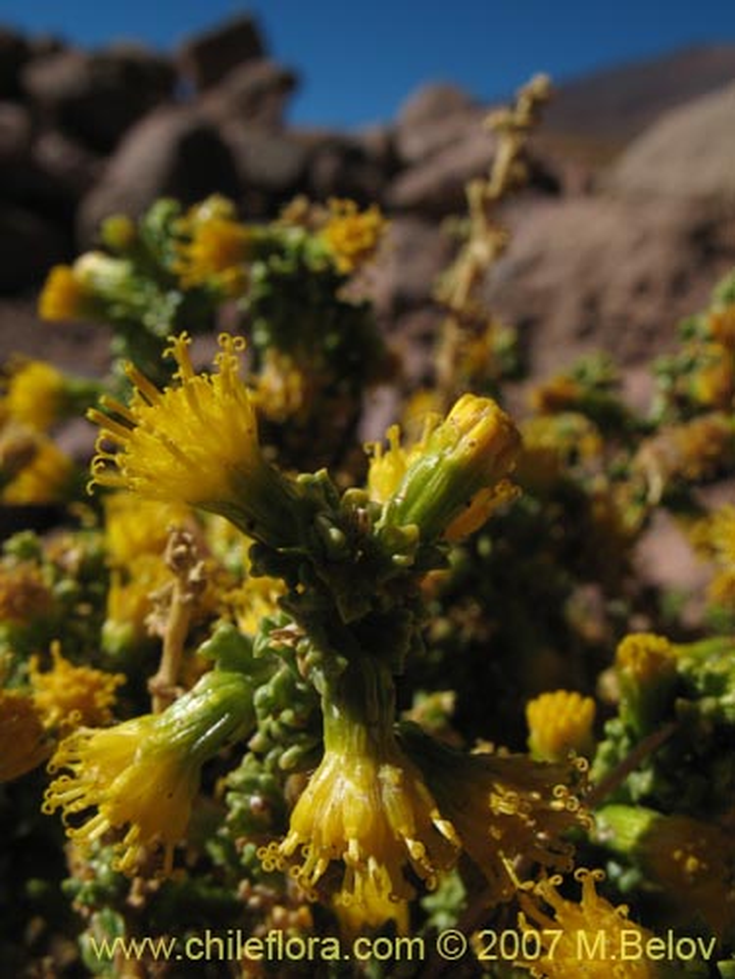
**Question:** Please report the distance between the lens and the brown rock at 161,167. Reply in plain English.
**Answer:** Roughly 355 centimetres.

**Question:** Estimate depth: point 730,333. Reply in plain English.
**Answer:** The depth is 181 centimetres.

**Question:** Is point 338,672 at less than 200 centimetres from the camera? Yes or no?
**Answer:** Yes

**Question:** how far away is point 430,214 from the camera in this shot
Reply in plain English.
**Answer:** It's roughly 344 centimetres from the lens.

**Question:** More than 100 centimetres between the camera and point 6,819? Yes or no?
**Answer:** Yes

**Question:** Measure the straight-line distance from point 430,214 to the brown rock at 161,167. Reply in plain English.
**Answer:** 64 centimetres

**Question:** need distance point 338,672 to point 730,333
Reply in plain English.
**Answer:** 73 centimetres or so.

